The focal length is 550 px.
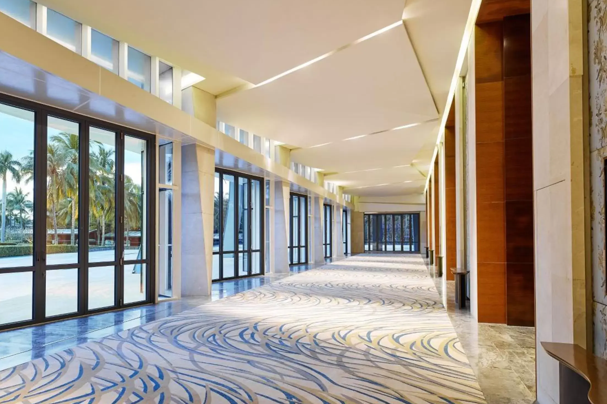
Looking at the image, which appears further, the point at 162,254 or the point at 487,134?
the point at 162,254

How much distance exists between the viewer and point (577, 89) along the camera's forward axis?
130 inches

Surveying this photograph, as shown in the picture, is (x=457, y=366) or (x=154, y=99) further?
(x=154, y=99)

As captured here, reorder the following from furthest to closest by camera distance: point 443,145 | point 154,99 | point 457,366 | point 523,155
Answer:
point 443,145 > point 154,99 > point 523,155 > point 457,366

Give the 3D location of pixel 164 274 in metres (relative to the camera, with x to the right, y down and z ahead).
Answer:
(-2.81, 1.47, 11.06)

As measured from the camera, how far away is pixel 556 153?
11.8 ft

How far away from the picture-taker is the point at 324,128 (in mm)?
15037

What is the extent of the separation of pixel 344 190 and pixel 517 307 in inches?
1016

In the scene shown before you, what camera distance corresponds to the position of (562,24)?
3.45 meters

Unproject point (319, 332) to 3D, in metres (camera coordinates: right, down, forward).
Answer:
(0.20, 1.65, 7.14)

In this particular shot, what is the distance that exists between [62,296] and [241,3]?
498 centimetres

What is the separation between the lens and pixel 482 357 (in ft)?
19.0

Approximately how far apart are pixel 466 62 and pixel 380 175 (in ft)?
60.1

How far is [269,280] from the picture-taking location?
1505 cm

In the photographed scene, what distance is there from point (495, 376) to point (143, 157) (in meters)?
7.18

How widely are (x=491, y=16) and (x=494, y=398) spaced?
494 cm

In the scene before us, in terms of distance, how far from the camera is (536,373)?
4.38 m

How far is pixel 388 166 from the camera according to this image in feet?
78.9

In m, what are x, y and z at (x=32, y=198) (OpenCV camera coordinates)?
(-3.77, -0.05, 7.50)

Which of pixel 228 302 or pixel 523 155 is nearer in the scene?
pixel 523 155

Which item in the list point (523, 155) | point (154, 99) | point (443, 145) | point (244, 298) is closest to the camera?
point (523, 155)

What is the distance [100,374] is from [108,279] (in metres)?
4.40

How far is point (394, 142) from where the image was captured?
18222mm
